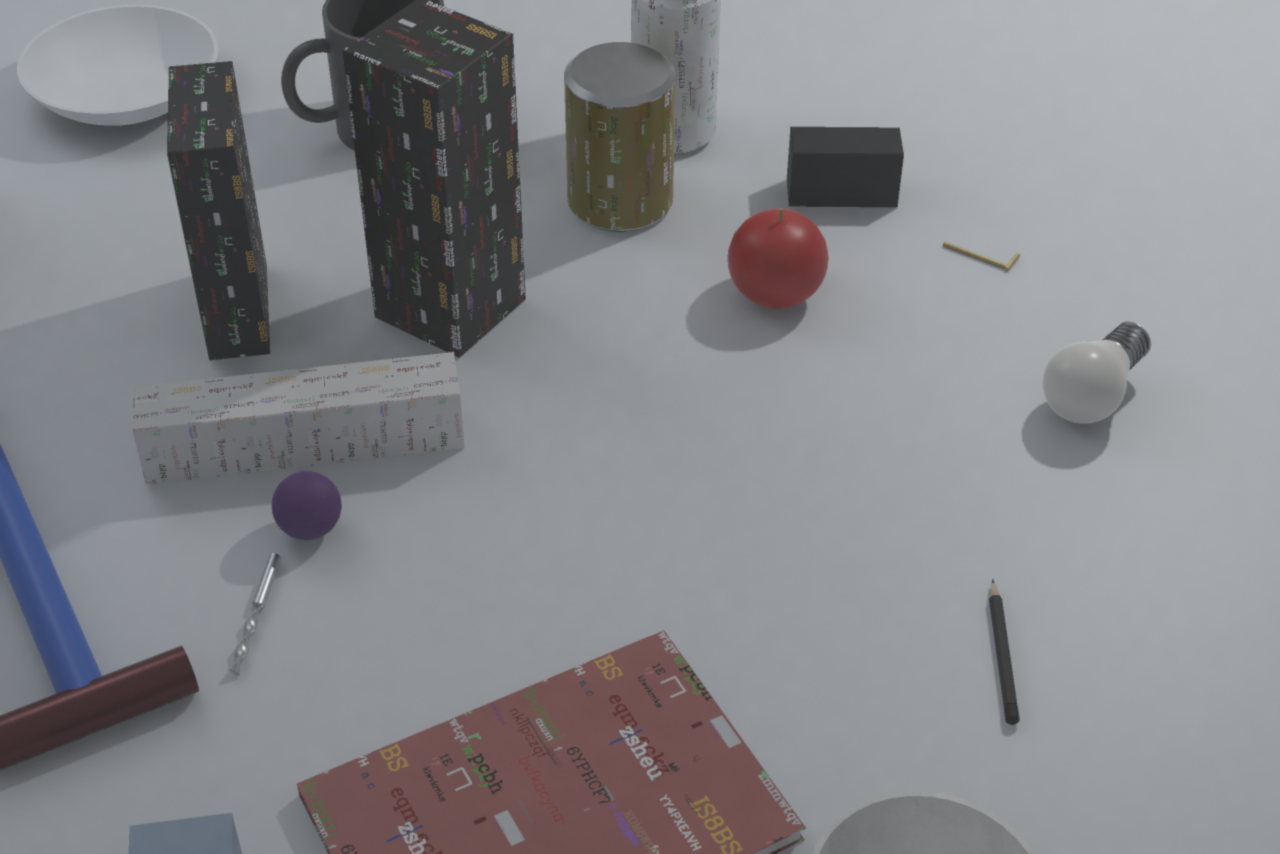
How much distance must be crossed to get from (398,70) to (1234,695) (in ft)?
1.89

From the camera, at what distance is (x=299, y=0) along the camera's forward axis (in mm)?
1518

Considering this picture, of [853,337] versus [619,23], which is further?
[619,23]

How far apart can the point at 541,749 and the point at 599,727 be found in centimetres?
3.3

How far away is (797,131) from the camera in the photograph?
131.1cm

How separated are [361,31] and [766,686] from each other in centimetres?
62.0

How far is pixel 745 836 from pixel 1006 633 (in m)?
0.20

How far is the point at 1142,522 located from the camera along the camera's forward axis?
43.63 inches

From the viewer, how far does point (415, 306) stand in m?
1.20

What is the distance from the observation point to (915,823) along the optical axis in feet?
3.04

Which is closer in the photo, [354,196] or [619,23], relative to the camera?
[354,196]

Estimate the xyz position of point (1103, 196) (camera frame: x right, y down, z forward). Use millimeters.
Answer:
(327, -163, 1336)

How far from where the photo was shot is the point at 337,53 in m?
1.32

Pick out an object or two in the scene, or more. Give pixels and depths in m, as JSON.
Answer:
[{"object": "book", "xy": [565, 773], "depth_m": 0.964}, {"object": "pencil", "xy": [1003, 657], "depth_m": 1.025}]

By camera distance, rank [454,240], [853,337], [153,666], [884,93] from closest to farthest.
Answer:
[153,666] < [454,240] < [853,337] < [884,93]

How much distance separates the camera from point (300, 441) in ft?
3.68

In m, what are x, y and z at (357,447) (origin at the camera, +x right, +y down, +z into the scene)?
(-0.169, 0.012, 1.133)

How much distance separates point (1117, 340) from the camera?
45.98 inches
